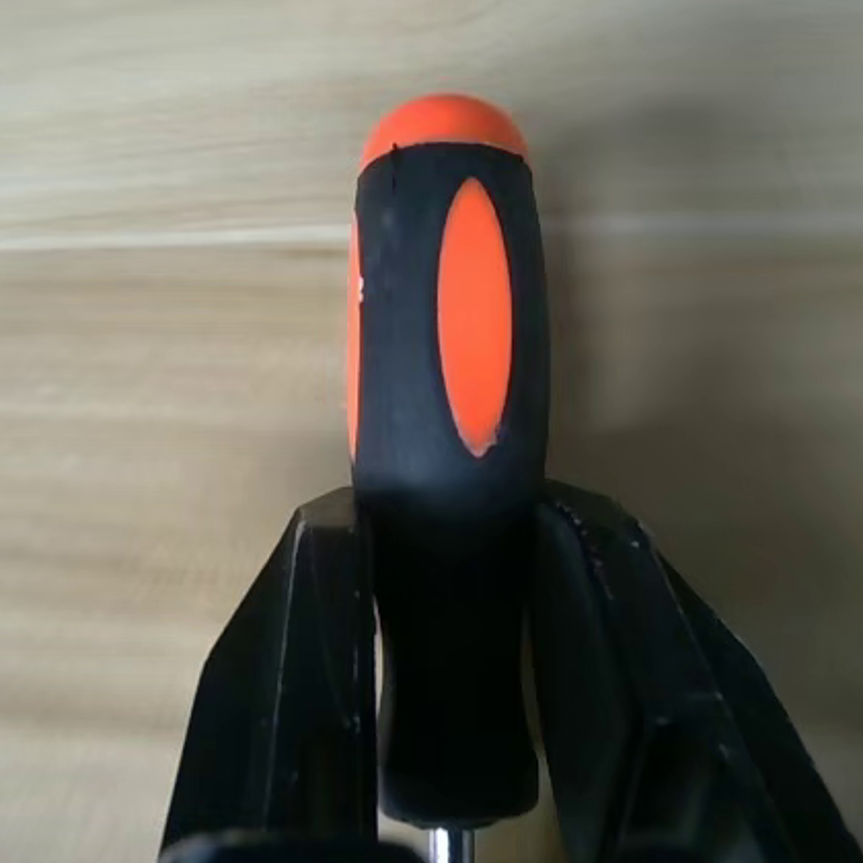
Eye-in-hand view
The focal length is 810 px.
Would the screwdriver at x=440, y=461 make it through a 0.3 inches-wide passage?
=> No.
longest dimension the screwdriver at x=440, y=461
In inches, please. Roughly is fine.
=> around 3 inches
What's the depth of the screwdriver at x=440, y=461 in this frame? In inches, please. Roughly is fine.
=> I'd say 3 inches.
